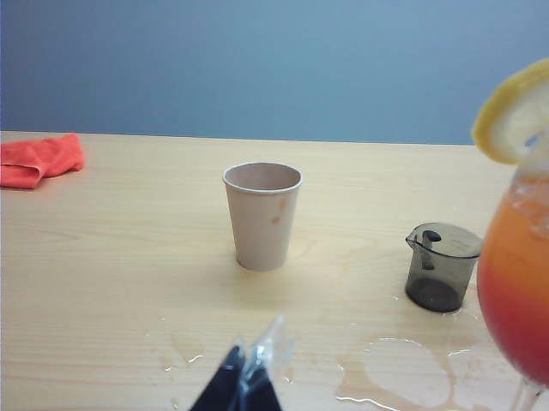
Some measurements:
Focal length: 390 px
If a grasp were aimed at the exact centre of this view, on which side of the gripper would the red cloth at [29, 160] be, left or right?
left
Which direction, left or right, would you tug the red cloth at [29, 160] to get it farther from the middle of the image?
left
